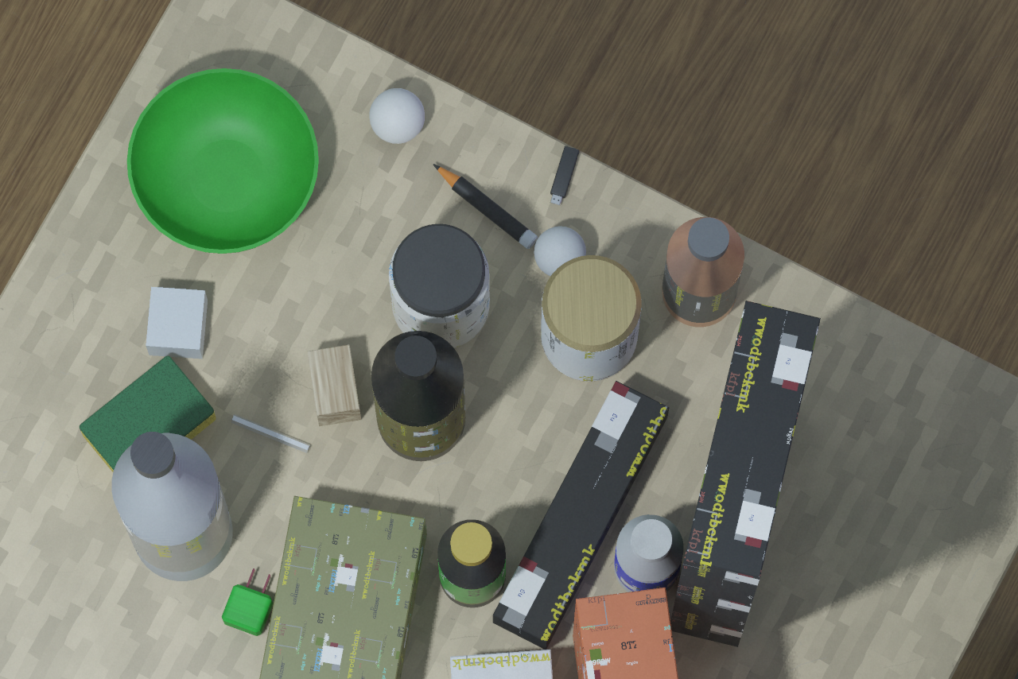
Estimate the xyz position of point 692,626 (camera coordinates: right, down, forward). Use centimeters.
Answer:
(13.7, 21.4, 333.4)

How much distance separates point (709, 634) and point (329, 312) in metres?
0.384

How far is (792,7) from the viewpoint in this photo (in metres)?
4.400

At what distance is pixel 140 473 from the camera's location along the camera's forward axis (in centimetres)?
310.9

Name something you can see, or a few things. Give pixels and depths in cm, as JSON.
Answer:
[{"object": "block", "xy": [176, 323], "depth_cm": 339.5}]

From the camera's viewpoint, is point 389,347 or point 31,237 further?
point 31,237

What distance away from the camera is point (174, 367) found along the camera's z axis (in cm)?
338.8

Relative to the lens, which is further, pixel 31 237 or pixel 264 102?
pixel 31 237

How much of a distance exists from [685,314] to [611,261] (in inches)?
3.89

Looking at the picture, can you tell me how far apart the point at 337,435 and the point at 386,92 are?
0.266 m

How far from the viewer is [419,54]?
438.9 centimetres

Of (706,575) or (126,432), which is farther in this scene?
(126,432)

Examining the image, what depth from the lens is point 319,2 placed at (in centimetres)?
440.1

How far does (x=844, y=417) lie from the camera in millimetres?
3412

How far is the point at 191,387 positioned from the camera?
338.5 cm

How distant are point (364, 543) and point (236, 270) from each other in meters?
0.256

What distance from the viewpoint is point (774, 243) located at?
171.10 inches

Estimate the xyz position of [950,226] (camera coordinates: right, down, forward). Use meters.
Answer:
(0.429, -0.110, 4.350)
